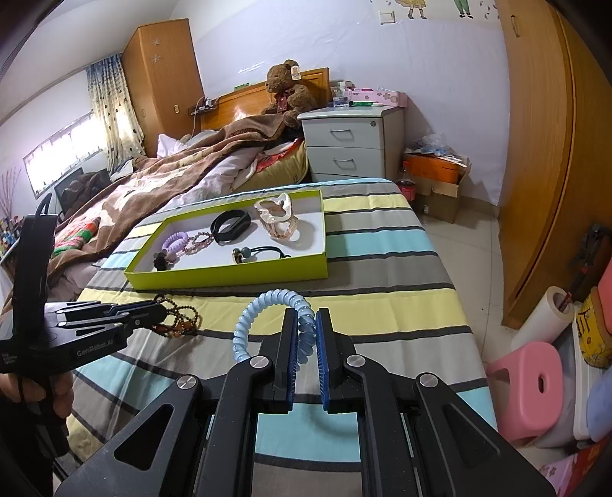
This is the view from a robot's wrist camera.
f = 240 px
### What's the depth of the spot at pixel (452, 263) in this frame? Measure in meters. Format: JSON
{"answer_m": 0.864}

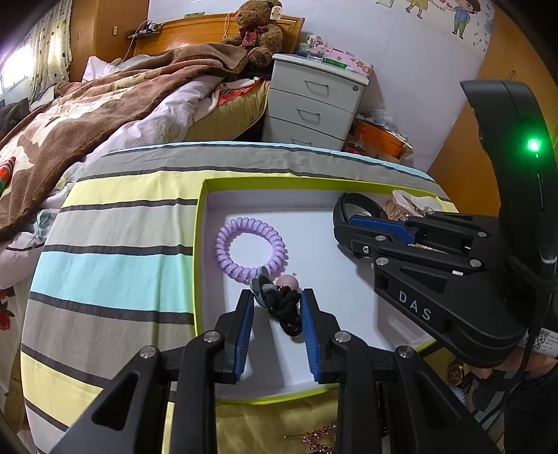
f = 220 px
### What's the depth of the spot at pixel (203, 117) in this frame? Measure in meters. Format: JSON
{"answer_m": 0.569}

